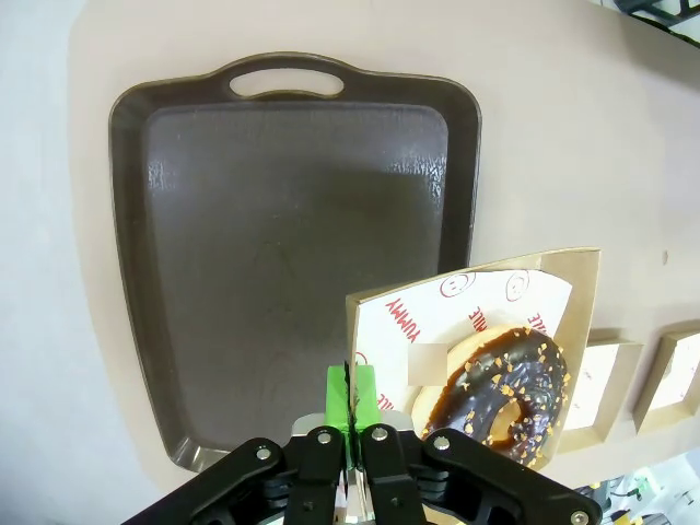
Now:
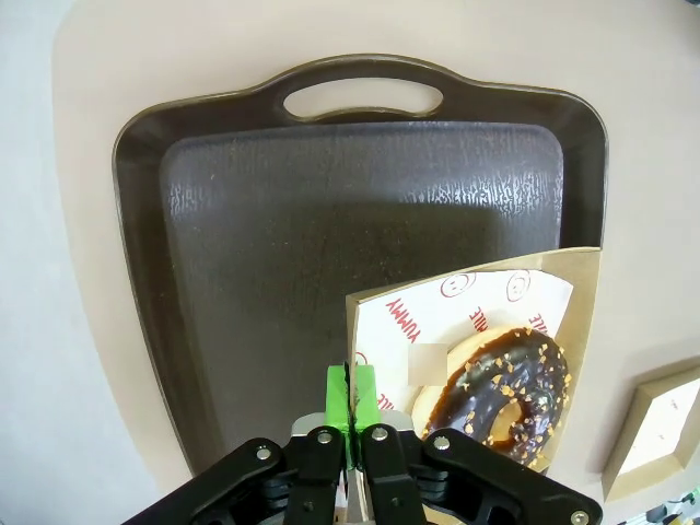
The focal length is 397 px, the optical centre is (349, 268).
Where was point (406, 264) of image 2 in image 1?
[314, 208]
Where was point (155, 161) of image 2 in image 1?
[138, 124]
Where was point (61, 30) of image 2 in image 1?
[76, 21]
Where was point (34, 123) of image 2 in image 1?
[50, 91]
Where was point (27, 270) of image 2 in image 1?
[33, 206]
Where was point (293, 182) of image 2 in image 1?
[234, 143]
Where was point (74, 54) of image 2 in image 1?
[85, 41]
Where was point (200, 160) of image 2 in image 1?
[170, 124]
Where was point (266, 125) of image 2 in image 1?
[217, 101]
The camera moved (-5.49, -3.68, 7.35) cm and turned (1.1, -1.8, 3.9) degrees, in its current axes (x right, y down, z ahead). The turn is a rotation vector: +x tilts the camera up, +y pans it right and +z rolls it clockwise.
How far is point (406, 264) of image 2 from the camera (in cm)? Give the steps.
In image 1: (314, 208)
Lens distortion: small
With the camera's turn undone = (314, 208) rotated by (-1.1, 1.8, -3.9) degrees = (323, 218)
Parallax in x = 323 − 406 = -83 px
Pixels from centre = 323 − 349 = -26 px
Depth = (focal length × move right − pixels from centre × move ahead) ÷ parallax = (397 × (-5.49) − (-26) × 7.35) ÷ (-83) = (-2179.53 − (-191.1)) ÷ (-83) = -1988.43 ÷ (-83) = 24.0 cm
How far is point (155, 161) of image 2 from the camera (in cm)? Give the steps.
In image 1: (138, 124)
Lens distortion: too large to triangulate
Estimated depth ≈ 21.5 cm
